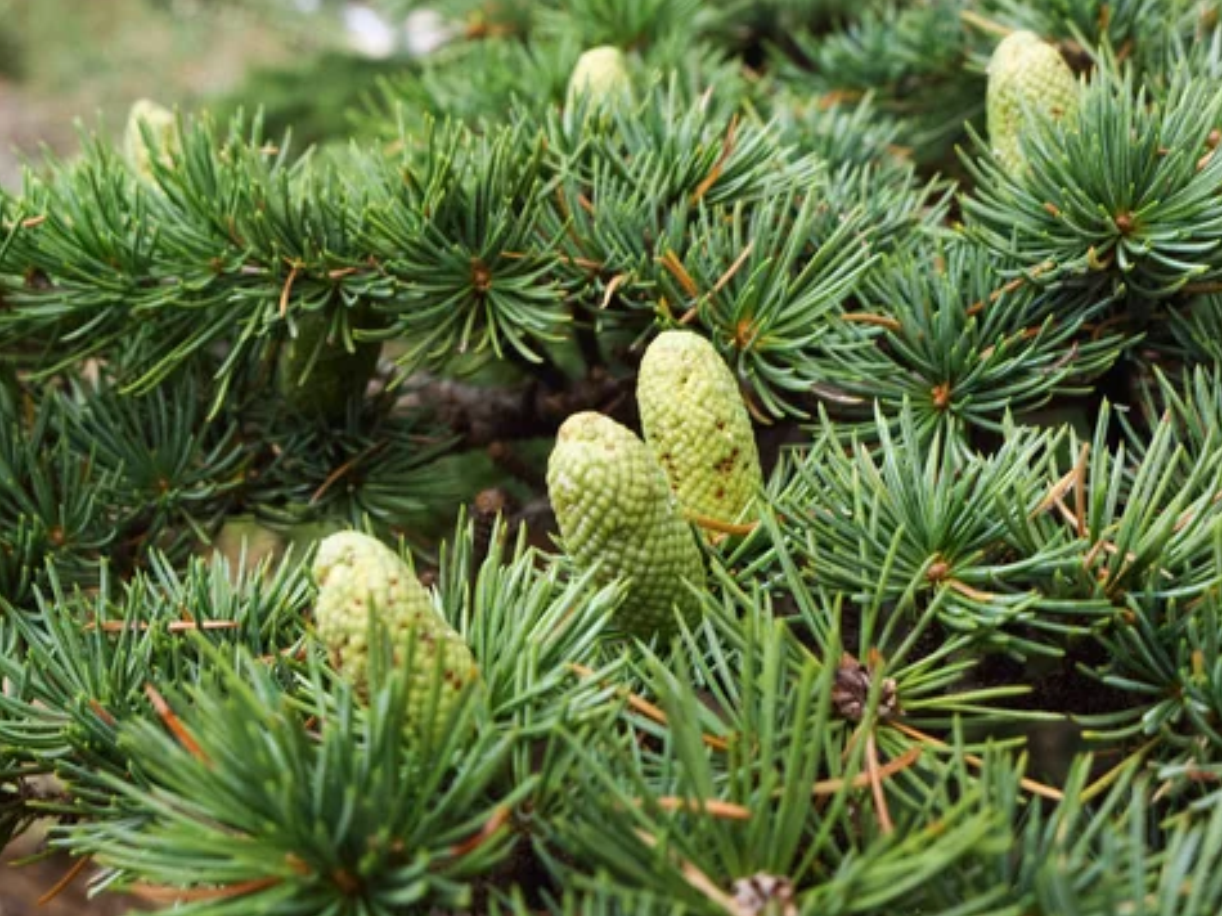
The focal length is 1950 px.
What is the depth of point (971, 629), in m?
0.516
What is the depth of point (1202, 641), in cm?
50.3
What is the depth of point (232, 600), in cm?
58.5
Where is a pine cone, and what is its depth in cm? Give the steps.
Pixel: (623, 518)
Endpoints: (572, 415), (675, 626)
Size in pixels = sqrt((675 - 572)^2 + (626 - 415)^2) = 235 px
Real size ≈ 6.3 cm
Distance = focal length * real size / size in pixels = 1950 * 6.3 / 235 = 52.3 cm
